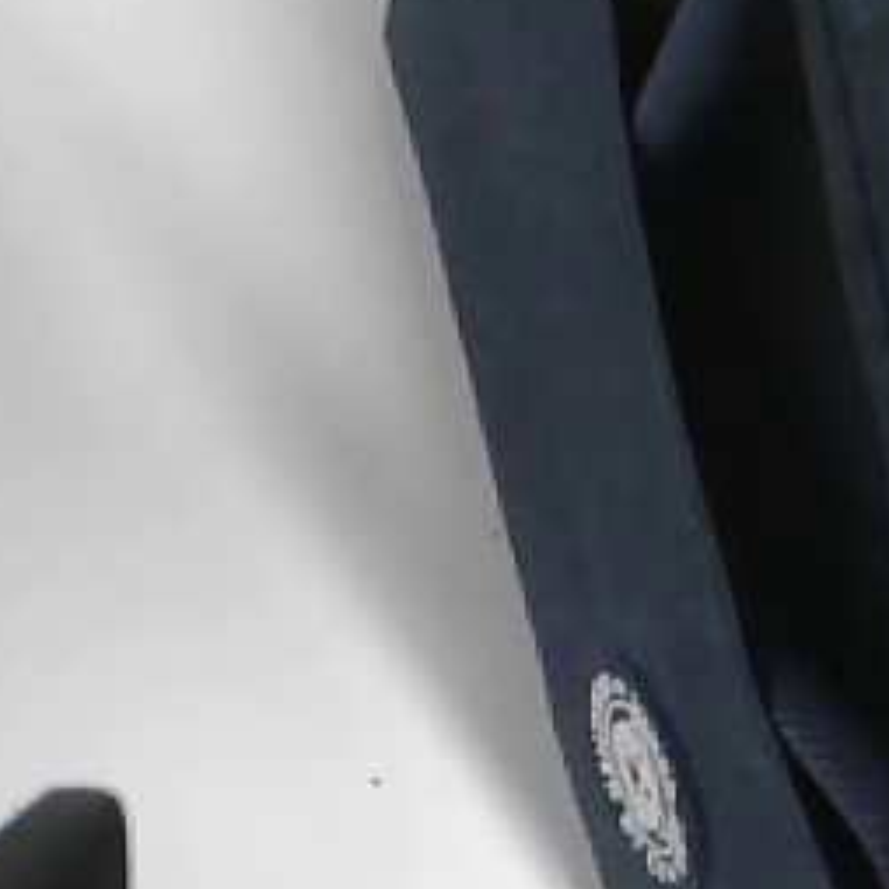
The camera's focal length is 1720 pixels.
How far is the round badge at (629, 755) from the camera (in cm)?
21.9
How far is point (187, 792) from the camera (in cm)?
31.3
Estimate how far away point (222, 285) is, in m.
0.322
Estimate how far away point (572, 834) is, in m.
0.322
